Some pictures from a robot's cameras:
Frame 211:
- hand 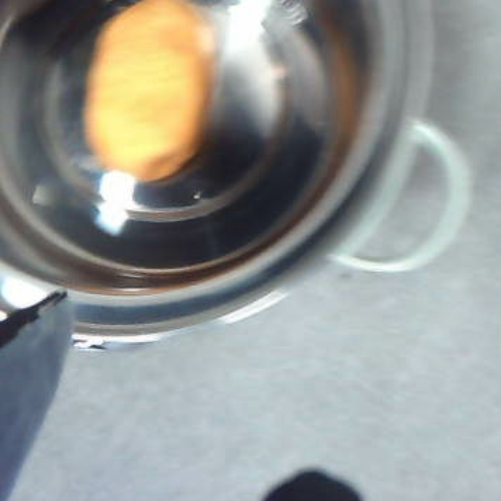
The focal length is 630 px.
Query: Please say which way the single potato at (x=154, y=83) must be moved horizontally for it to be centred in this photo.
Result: right
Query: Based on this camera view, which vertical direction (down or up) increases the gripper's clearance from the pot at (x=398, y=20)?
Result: down
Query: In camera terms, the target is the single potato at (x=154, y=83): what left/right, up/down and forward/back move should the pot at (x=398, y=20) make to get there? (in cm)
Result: 10.9 to the left, 2.6 down and 0.9 forward
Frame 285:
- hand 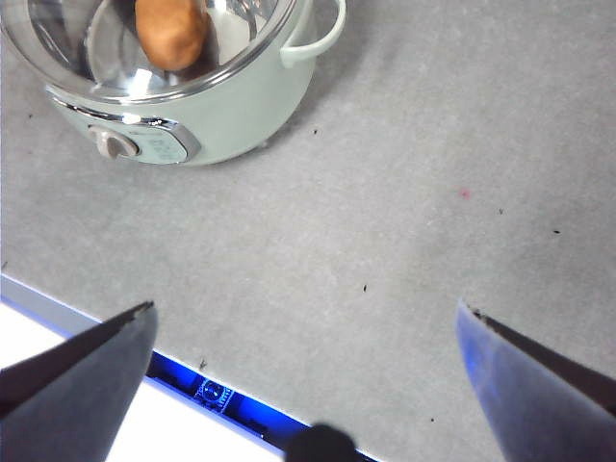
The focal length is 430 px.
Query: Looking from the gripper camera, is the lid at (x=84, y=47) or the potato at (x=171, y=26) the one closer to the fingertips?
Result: potato
